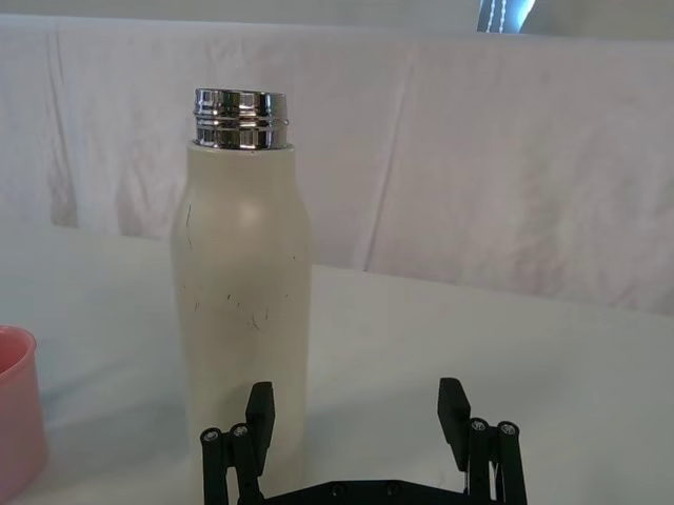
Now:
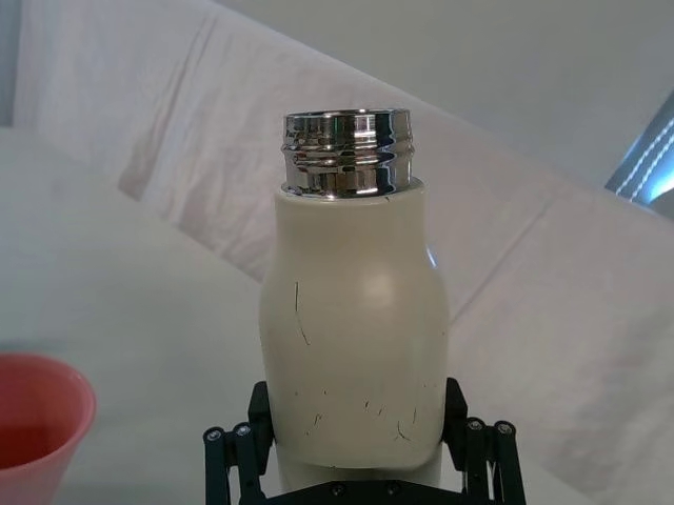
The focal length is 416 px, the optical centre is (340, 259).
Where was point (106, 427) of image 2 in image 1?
[86, 382]
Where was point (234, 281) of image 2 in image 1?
hidden
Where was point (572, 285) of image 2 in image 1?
[461, 127]
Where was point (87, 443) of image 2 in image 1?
[73, 396]
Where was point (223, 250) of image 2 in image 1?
[168, 238]
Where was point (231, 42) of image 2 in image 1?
[81, 47]
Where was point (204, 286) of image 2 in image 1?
[152, 267]
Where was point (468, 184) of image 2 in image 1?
[337, 80]
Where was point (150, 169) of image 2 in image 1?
[72, 197]
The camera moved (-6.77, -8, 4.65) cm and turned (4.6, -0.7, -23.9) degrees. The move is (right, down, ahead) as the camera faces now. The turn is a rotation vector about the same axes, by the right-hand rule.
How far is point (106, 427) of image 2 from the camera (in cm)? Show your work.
In image 1: (86, 382)
Lens distortion: small
Corrected for the turn = (86, 382) rotated by (-4.6, 0.7, 23.9) degrees = (54, 302)
Disparity in y = 302 - 427 = -125 px
Pixels from centre = 302 - 259 = 43 px
Depth = (focal length * move down - pixels from centre * move ahead) / disparity = (416 * (-8) - 43 * 4.65) / (-125) = (-3328 - 199.95) / (-125) = -3527.95 / (-125) = 28.2 cm
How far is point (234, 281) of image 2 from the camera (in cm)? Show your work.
In image 1: hidden, so can't triangulate
Depth ~ 54.8 cm
